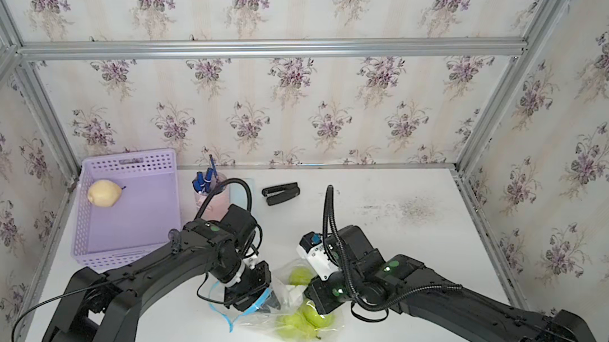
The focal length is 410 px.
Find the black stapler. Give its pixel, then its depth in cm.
(281, 192), 113.7 cm
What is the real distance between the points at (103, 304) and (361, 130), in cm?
89.8
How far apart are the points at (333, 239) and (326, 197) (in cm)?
7.4
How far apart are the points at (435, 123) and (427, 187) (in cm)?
18.6
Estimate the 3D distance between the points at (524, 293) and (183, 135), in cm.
99.2
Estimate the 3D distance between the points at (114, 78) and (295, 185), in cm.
55.4
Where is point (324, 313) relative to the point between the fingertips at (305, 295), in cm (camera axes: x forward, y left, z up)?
-11.0, -2.3, -0.9
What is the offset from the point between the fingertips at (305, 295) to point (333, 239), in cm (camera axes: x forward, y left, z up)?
-16.8, -2.8, 13.1
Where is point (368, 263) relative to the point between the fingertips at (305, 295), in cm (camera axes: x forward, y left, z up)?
-18.7, -8.4, 9.2
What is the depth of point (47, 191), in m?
1.13
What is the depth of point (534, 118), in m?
0.99
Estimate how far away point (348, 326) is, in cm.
91.6
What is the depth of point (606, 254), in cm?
79.4
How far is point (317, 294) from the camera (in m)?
0.75
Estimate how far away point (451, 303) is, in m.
0.54
